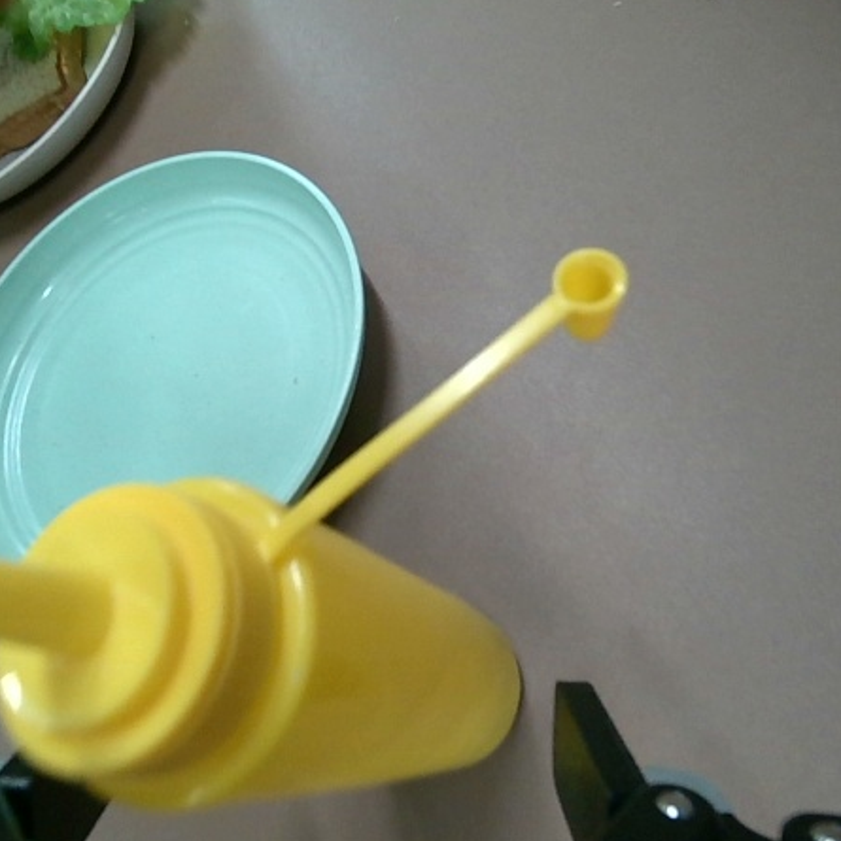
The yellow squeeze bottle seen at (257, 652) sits 8 centimetres from the gripper's fingertips.
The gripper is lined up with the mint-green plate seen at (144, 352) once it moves 9 centimetres to the left and 8 centimetres up.
